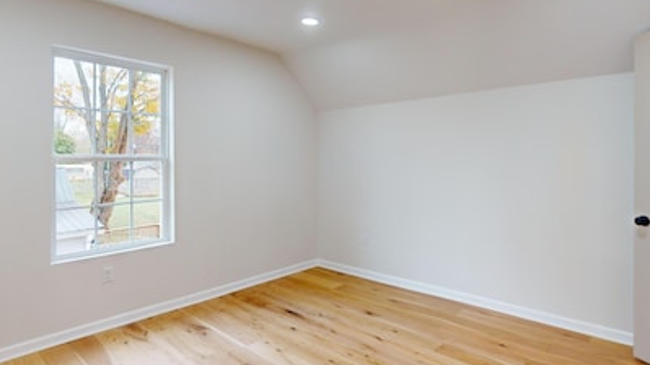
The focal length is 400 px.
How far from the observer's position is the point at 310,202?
4655 mm

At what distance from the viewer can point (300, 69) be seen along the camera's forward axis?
4209 mm

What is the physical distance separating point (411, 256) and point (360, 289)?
0.60 metres

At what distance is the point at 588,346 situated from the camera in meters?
2.66

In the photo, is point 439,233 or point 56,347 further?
point 439,233

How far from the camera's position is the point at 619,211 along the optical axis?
276 cm

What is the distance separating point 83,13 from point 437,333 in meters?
3.39

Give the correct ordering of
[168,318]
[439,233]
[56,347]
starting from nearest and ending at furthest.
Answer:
[56,347]
[168,318]
[439,233]

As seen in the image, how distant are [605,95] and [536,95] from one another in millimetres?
449

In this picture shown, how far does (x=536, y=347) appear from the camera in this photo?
264 cm

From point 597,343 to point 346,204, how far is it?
2554mm

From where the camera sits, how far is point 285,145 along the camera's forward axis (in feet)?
14.2

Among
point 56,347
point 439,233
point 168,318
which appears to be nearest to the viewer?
point 56,347

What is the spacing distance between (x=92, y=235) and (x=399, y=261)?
2.75 m

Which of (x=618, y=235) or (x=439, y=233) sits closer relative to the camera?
(x=618, y=235)

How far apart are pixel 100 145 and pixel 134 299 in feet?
3.97

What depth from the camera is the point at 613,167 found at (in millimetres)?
2784

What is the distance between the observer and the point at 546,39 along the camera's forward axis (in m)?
2.78

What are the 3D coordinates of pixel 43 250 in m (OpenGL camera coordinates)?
(-1.88, -0.45, -2.62)

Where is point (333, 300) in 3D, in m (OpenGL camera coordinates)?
(0.07, -1.07, -3.55)

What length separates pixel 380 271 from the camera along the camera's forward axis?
415 cm

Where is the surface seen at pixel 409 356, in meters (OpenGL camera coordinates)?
(0.55, -1.13, -2.54)
